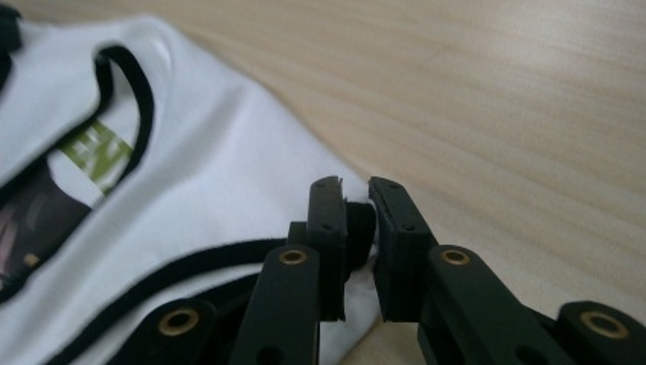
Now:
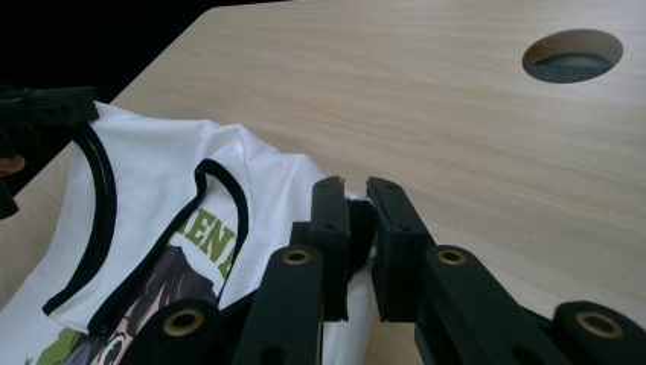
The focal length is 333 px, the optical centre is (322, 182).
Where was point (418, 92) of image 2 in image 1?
out of view
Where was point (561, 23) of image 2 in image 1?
out of view
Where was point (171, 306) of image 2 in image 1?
on the gripper
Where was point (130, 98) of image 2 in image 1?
out of view
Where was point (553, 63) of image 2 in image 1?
out of view
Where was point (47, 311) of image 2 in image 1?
out of view
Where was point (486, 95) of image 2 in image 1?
out of view
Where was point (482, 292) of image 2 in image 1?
on the gripper
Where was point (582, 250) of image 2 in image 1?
[602, 148]
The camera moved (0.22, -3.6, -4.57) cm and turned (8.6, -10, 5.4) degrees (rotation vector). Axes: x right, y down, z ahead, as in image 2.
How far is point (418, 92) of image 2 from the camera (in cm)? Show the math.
In image 1: out of view, so can't triangulate
Estimated depth ≈ 24.1 cm
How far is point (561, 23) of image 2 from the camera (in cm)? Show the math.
In image 1: out of view, so can't triangulate
Estimated depth ≈ 22.1 cm
